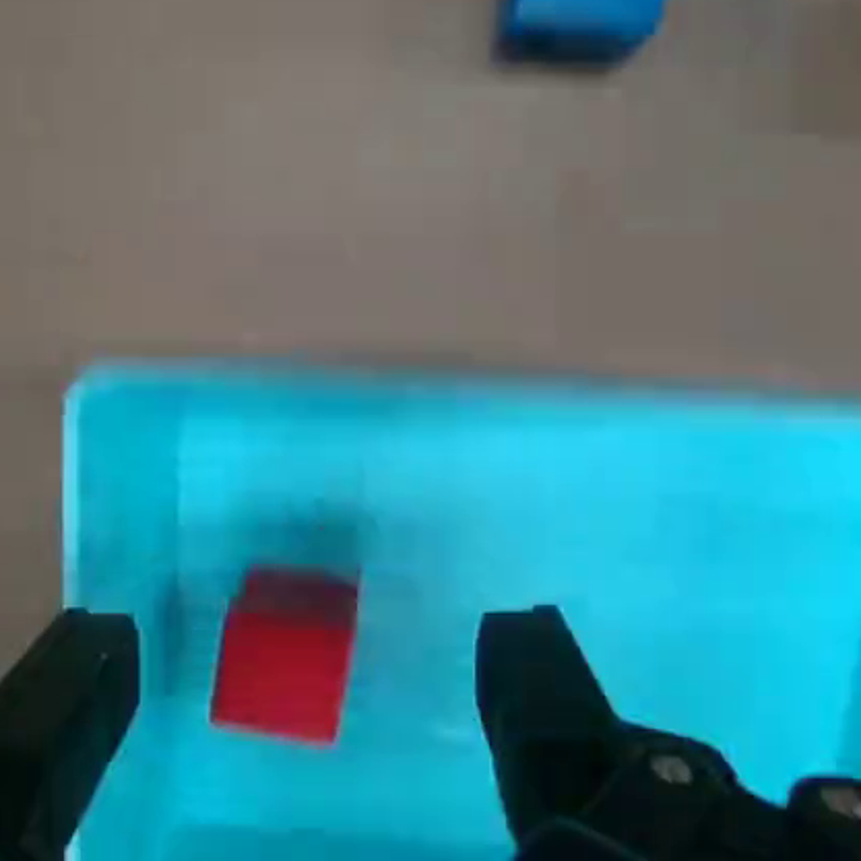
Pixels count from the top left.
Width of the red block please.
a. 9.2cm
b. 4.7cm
b
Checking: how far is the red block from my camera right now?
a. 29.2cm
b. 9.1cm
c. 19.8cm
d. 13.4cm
a
